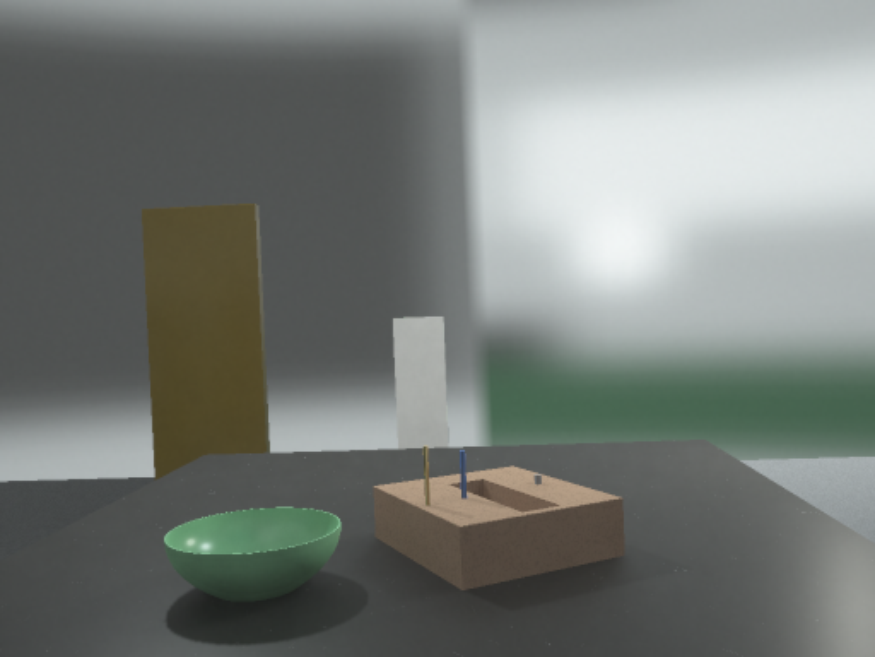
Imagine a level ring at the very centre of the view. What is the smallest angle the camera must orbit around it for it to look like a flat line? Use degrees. about 1 deg
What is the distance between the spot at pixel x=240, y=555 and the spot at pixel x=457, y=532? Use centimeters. about 16.5 cm
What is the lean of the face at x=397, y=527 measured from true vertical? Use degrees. about 0 deg
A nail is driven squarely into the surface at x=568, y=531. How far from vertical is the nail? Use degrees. about 90 deg
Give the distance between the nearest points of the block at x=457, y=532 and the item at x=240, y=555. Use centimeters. about 6.6 cm
